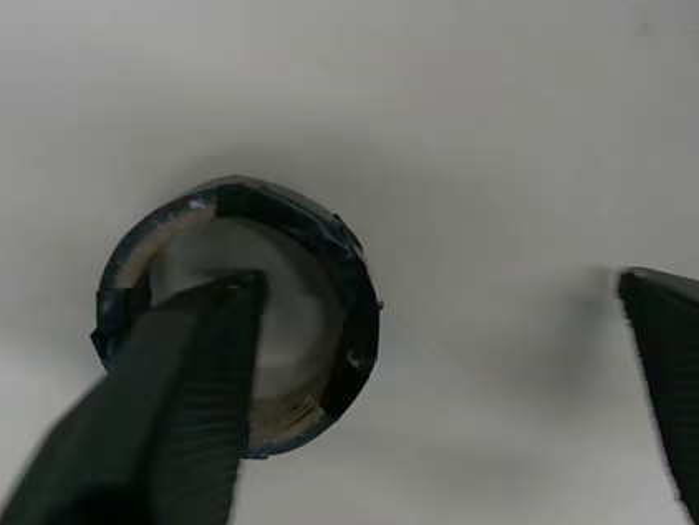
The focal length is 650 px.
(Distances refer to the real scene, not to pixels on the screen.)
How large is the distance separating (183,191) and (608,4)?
0.237 feet

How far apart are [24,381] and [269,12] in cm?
7.3

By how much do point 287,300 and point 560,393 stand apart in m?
0.049

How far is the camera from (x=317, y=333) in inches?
4.27

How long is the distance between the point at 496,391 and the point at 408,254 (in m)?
0.029

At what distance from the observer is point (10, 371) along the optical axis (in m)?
0.113

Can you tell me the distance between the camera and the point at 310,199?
0.102m

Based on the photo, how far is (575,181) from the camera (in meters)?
0.104

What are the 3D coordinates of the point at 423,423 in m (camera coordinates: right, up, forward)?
(0.012, -0.027, 0.111)

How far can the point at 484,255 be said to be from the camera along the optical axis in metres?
0.106

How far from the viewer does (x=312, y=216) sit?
98mm

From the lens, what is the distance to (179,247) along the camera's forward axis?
0.347 ft

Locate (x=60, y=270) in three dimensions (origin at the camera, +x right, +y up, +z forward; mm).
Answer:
(-46, -1, 107)

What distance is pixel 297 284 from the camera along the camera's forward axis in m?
0.107

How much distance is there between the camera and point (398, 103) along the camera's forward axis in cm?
10.1

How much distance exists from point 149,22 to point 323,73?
27 millimetres

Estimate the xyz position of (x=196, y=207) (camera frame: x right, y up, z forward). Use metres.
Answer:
(-0.022, 0.008, 0.096)
